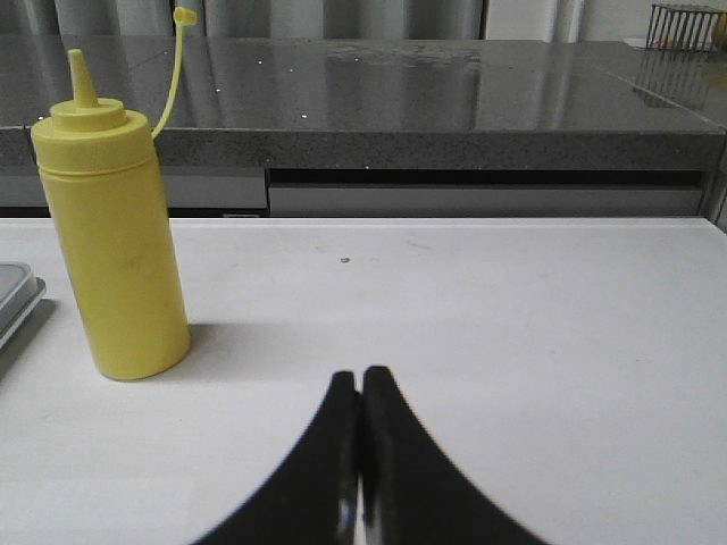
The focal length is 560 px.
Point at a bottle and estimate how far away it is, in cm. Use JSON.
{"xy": [94, 147], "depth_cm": 27.7}
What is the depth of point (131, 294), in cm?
31.6
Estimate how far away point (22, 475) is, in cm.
30.2
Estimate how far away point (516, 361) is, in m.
0.39
